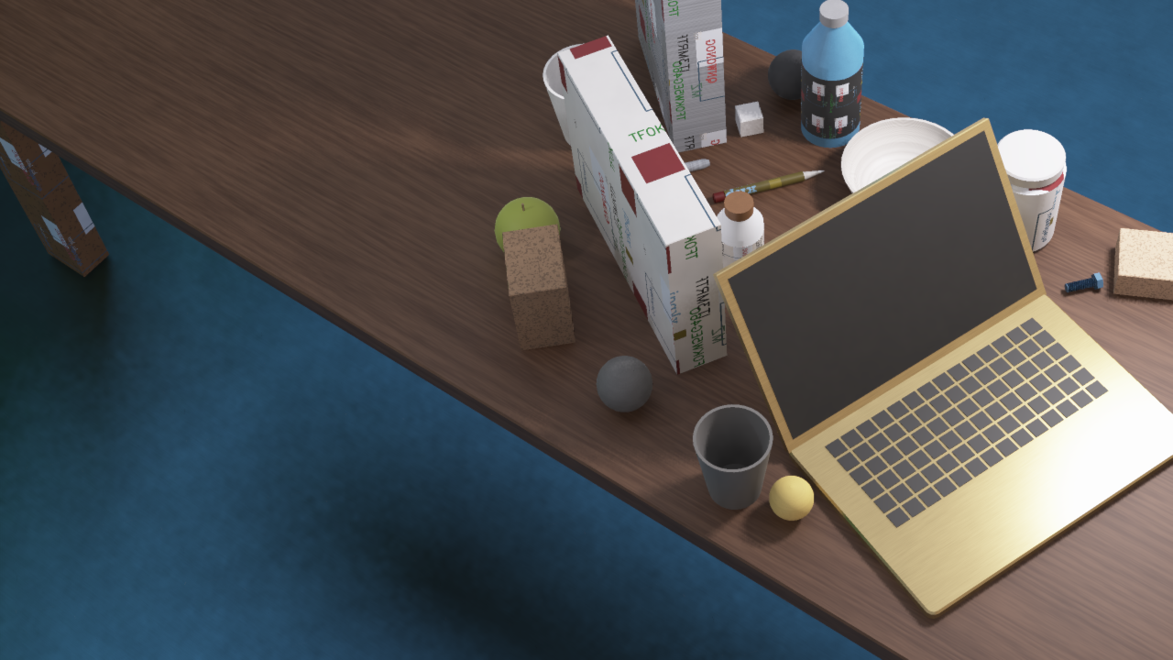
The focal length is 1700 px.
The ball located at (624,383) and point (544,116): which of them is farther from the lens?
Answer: Point (544,116).
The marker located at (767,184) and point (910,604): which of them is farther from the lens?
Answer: The marker located at (767,184).
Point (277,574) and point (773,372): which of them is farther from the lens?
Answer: Point (277,574).
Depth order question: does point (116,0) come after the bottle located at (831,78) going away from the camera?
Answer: Yep.
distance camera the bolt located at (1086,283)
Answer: Around 175 centimetres.
